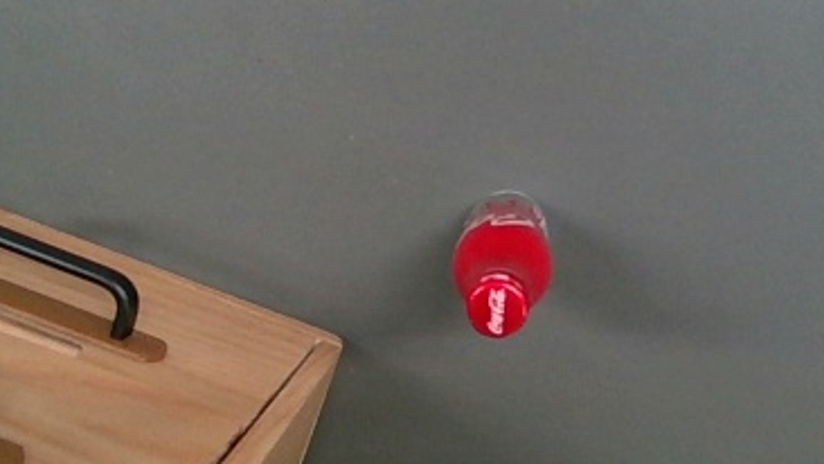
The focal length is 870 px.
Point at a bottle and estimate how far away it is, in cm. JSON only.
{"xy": [503, 248], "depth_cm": 42.5}
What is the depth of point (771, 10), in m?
0.53
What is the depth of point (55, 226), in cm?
56.9
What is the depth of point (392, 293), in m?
0.57
